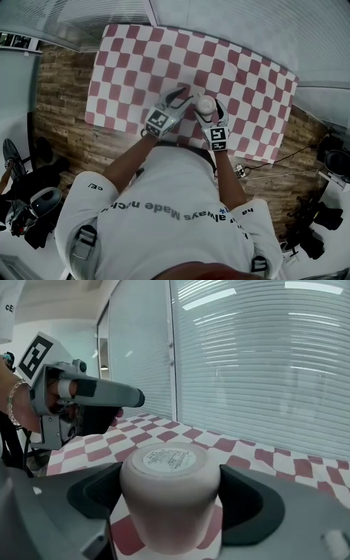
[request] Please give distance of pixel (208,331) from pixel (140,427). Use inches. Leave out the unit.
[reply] 22.2
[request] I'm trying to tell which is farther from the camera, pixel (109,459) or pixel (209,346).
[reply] pixel (209,346)
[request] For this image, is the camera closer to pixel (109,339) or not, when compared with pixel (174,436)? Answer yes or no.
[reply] No
